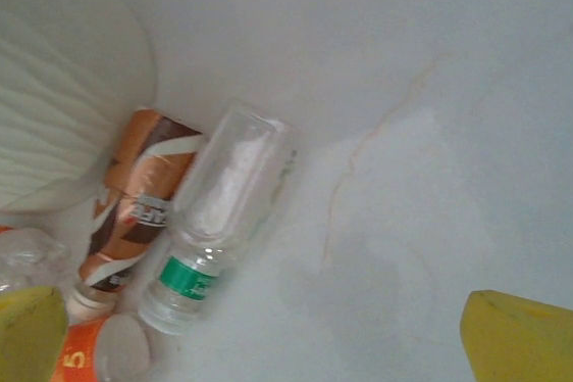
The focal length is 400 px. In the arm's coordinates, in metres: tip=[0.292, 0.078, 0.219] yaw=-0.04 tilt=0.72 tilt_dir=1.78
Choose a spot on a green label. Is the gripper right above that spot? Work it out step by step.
Green label: at (184, 280)
Where the gripper would land: (319, 275)
Gap right in the image ≈ -0.085 m
Gap up in the image ≈ -0.003 m
Image right, in the arm's axes = (cos(yaw), sin(yaw)) = (cos(-0.04), sin(-0.04)) = (0.999, -0.040)
Image up, in the arm's axes = (-sin(yaw), cos(yaw)) = (0.040, 0.999)
Move = gap right × image right + gap up × image up = -0.085 × (0.999, -0.040) + (-0.003) × (0.040, 0.999) = (-0.085, 0.000) m
Goal = tip + move = (0.292, 0.078) + (-0.085, 0.000) = (0.207, 0.078) m
Length of the move = √((-0.085)² + 0.000²) = 0.085 m
Lined up (within 0.02 m)? 0.085 ≥ 0.02, so no
